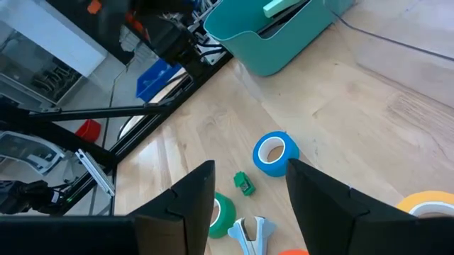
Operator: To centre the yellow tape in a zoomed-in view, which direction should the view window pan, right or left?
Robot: right
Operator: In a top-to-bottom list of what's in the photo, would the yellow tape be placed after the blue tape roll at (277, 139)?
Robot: yes
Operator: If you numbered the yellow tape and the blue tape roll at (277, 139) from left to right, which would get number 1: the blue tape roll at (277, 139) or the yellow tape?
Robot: the blue tape roll
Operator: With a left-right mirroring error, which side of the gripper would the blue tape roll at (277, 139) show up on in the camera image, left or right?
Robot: left
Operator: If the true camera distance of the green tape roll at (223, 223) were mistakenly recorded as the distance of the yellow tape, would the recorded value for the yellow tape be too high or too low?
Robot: too high
